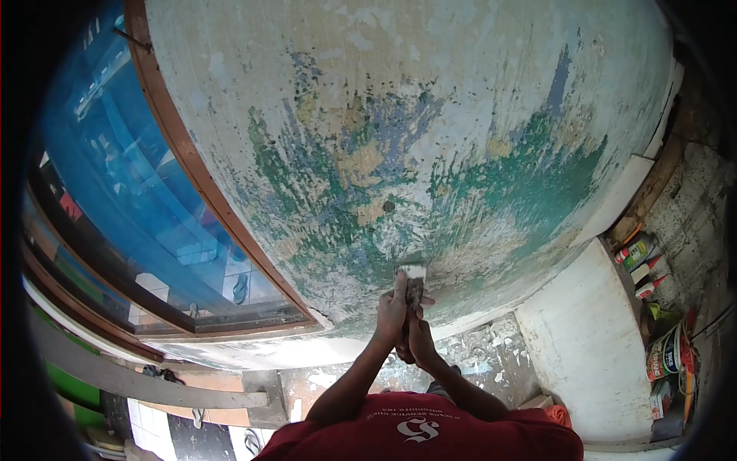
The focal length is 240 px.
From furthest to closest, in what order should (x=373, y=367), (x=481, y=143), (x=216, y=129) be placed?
1. (x=373, y=367)
2. (x=481, y=143)
3. (x=216, y=129)

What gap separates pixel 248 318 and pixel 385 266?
1.663 ft

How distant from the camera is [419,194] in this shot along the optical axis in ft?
0.96

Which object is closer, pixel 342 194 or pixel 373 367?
pixel 342 194

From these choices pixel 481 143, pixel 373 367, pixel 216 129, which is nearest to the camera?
pixel 216 129

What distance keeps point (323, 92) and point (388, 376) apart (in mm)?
1470

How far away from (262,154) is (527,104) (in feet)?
0.96

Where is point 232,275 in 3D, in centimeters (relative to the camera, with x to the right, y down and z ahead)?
(-134.0, 33.2, 179.1)

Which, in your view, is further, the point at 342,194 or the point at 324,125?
the point at 342,194

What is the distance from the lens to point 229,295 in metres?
1.65

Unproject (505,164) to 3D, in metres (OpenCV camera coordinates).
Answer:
(0.168, -0.100, 0.278)

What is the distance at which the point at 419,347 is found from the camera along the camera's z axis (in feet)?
1.28

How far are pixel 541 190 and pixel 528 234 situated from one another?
15.0 centimetres

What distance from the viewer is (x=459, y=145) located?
0.794ft

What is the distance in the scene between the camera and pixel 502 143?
9.75 inches

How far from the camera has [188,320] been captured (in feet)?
1.88

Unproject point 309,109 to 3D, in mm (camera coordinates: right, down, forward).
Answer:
(-62, -110, 173)

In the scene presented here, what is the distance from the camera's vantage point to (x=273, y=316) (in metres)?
0.63

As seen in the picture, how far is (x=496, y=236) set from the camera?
0.43m

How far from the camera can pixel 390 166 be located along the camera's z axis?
9.73 inches

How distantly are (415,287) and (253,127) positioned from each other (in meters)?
0.36

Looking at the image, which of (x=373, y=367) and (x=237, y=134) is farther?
(x=373, y=367)

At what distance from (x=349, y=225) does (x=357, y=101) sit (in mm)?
166
